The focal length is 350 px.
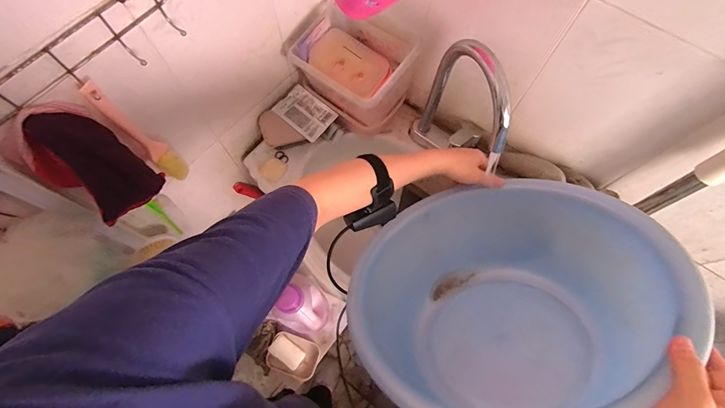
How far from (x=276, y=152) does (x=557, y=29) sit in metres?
0.52

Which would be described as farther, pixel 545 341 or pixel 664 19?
pixel 545 341

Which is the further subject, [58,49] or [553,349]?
[553,349]

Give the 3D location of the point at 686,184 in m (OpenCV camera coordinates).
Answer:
(0.422, -0.026, 0.451)

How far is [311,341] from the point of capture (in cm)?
94.5

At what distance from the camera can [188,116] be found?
0.55 m

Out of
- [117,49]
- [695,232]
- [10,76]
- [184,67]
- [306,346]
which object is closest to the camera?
[10,76]

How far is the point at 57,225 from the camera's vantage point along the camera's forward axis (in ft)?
1.43

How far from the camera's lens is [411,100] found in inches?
29.34

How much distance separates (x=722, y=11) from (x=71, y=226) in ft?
2.49

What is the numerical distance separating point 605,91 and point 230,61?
546 mm

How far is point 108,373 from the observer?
0.17m

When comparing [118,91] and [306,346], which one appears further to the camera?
[306,346]

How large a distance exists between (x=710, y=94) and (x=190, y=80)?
0.66 metres

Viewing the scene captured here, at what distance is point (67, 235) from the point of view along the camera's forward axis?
44.2 centimetres

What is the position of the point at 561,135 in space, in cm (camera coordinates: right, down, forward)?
(32.5, -11.1, 56.8)

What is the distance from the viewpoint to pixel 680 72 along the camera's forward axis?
392 mm

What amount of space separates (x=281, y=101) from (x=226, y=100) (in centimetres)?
12.7

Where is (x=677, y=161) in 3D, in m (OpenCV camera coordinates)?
(0.430, -0.057, 0.474)

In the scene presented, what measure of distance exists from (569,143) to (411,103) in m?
0.32

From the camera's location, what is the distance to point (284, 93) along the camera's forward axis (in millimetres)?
706

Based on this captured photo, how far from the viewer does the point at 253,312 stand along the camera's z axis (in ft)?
0.99

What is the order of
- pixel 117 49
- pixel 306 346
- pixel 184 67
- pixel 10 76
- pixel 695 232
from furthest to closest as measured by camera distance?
1. pixel 306 346
2. pixel 695 232
3. pixel 184 67
4. pixel 117 49
5. pixel 10 76
